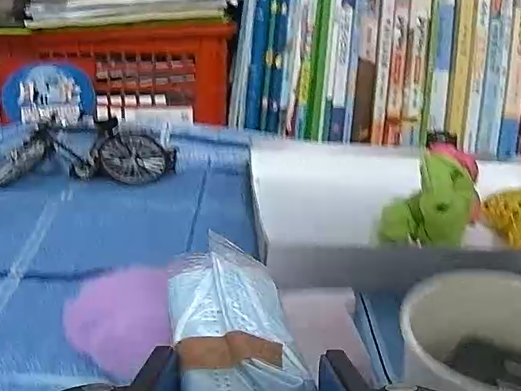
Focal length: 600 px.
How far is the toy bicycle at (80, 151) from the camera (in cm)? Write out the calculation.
True size: about 15.9 cm
Edges: (7, 152), (175, 150)
Size in pixels = sqrt((175 - 7)^2 + (152 - 150)^2) = 168 px
Depth = focal length * true size / size in pixels = 600 * 15.9 / 168 = 56.8 cm
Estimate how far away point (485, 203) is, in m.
0.461
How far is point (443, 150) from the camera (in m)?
0.410
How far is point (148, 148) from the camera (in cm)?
55.7
